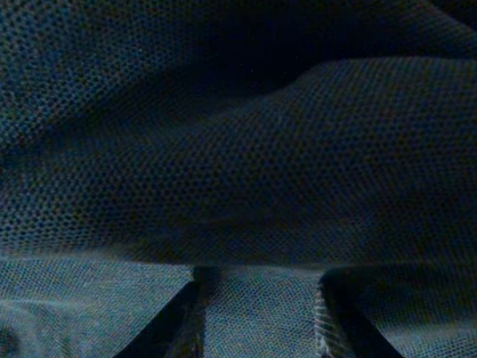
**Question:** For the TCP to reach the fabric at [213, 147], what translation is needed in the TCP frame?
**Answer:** Move 0.3 in left, 1.9 in up and 0.4 in back.

